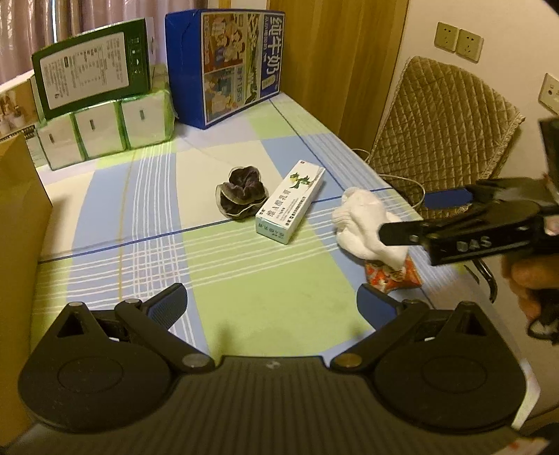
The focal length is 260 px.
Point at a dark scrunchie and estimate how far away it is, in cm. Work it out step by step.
Position in the image: (241, 193)
Edges: (217, 203), (263, 183)
Apparent size = √((263 - 217)² + (203 - 183)²) = 50 px
Real size ≈ 6.0 cm
Distance from the camera = focal length · real size / apparent size = 260 · 6.0 / 50 = 31.2 cm
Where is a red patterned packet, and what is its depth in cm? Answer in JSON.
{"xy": [393, 277], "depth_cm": 24.0}
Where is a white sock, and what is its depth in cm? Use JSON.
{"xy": [367, 228], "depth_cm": 24.6}
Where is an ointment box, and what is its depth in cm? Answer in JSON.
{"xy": [291, 202], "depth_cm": 29.2}
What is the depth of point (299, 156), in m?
0.410
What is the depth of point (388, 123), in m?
0.785
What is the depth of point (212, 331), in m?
0.207
